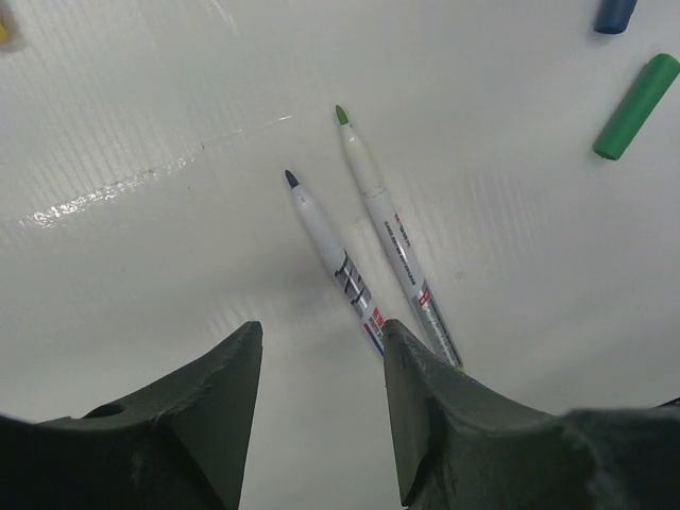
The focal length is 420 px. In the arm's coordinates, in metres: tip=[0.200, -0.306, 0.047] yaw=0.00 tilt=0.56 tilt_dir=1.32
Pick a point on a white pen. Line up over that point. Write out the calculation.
White pen: at (395, 241)
Spot straight below the gripper: (313, 295)
Gap right in the image ≈ 0.033 m
Gap up in the image ≈ 0.024 m
Image right, in the arm's axes = (cos(yaw), sin(yaw)) = (cos(0.00), sin(0.00)) = (1.000, 0.000)
Image up, in the arm's axes = (-sin(yaw), cos(yaw)) = (0.000, 1.000)
Move = gap right × image right + gap up × image up = 0.033 × (1.000, 0.000) + 0.024 × (0.000, 1.000) = (0.033, 0.024) m
Goal = tip + move = (0.200, -0.306) + (0.033, 0.024) = (0.233, -0.282) m
Length of the move = √(0.033² + 0.024²) = 0.041 m
Lined up before moving (within 0.02 m)? 0.041 ≥ 0.02, so no
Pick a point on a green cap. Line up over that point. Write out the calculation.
Green cap: at (660, 73)
Spot straight below the gripper: (313, 295)
Gap right in the image ≈ 0.139 m
Gap up in the image ≈ 0.090 m
Image right, in the arm's axes = (cos(yaw), sin(yaw)) = (cos(0.00), sin(0.00)) = (1.000, 0.000)
Image up, in the arm's axes = (-sin(yaw), cos(yaw)) = (0.000, 1.000)
Move = gap right × image right + gap up × image up = 0.139 × (1.000, 0.000) + 0.090 × (0.000, 1.000) = (0.139, 0.090) m
Goal = tip + move = (0.200, -0.306) + (0.139, 0.090) = (0.339, -0.216) m
Length of the move = √(0.139² + 0.090²) = 0.166 m
Lined up before moving (within 0.02 m)? 0.166 ≥ 0.02, so no
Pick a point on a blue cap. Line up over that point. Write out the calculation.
Blue cap: at (612, 16)
Spot straight below the gripper: (313, 295)
Gap right in the image ≈ 0.114 m
Gap up in the image ≈ 0.109 m
Image right, in the arm's axes = (cos(yaw), sin(yaw)) = (cos(0.00), sin(0.00)) = (1.000, 0.000)
Image up, in the arm's axes = (-sin(yaw), cos(yaw)) = (0.000, 1.000)
Move = gap right × image right + gap up × image up = 0.114 × (1.000, 0.000) + 0.109 × (0.000, 1.000) = (0.114, 0.109) m
Goal = tip + move = (0.200, -0.306) + (0.114, 0.109) = (0.314, -0.197) m
Length of the move = √(0.114² + 0.109²) = 0.158 m
Lined up before moving (within 0.02 m)? 0.158 ≥ 0.02, so no
